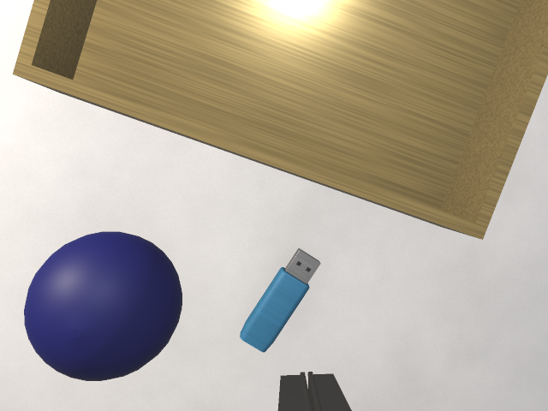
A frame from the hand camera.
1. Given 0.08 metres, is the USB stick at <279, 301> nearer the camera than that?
Nope.
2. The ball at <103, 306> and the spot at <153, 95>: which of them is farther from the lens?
I'd go with the spot at <153, 95>.
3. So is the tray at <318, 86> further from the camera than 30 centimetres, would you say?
Nope.
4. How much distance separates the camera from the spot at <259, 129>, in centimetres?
It's 17.3 centimetres away.
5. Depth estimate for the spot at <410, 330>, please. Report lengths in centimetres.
I'd estimate 18.9 centimetres.
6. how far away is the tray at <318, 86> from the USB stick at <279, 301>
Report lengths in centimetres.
Looks like 10.0 centimetres.
